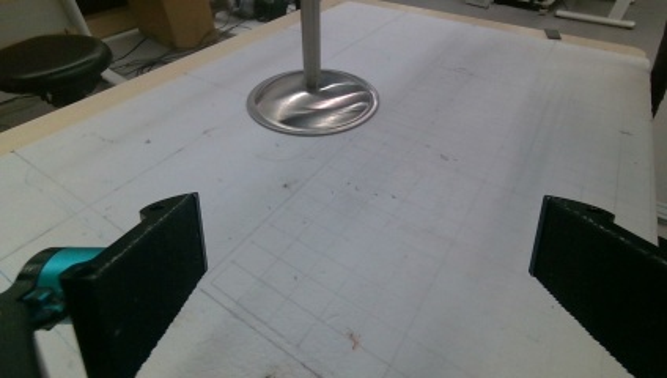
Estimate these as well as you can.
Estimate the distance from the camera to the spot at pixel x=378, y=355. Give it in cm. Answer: About 18.7 cm.
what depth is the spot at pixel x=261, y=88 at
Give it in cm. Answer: About 40.0 cm.
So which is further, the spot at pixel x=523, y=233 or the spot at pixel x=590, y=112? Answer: The spot at pixel x=590, y=112.
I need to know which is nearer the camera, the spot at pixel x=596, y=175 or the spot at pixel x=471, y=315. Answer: The spot at pixel x=471, y=315.
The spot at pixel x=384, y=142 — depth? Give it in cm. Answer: About 33.1 cm.
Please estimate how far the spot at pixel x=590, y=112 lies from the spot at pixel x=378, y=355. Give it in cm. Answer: About 36.5 cm.
